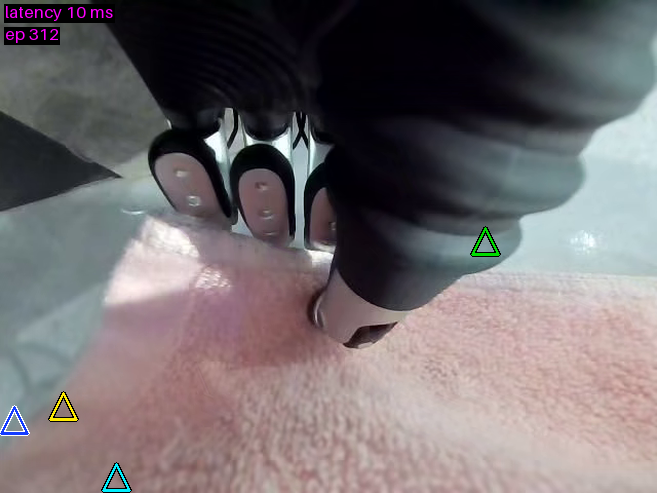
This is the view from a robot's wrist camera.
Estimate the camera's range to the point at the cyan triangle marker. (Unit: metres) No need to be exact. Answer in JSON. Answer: {"answer_m": 0.11}
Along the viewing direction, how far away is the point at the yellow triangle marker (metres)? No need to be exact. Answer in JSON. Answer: {"answer_m": 0.13}
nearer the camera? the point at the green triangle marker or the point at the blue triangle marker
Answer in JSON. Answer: {"answer": "point at the green triangle marker"}
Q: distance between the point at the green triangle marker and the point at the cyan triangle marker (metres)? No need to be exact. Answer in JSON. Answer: {"answer_m": 0.14}
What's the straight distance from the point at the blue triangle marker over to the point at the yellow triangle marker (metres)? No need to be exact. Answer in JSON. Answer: {"answer_m": 0.04}
